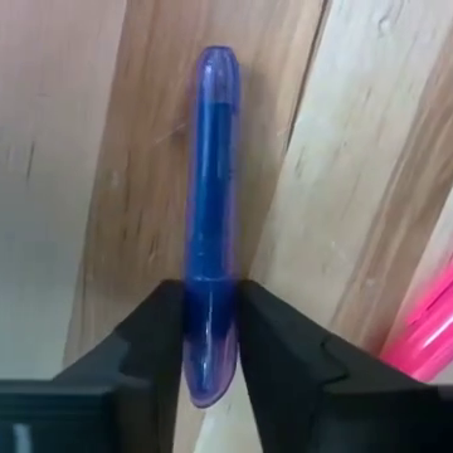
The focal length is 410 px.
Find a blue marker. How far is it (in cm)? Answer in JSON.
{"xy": [213, 189], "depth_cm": 8.4}
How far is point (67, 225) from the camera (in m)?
0.09
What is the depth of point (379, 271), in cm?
10.1
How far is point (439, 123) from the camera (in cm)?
9.0
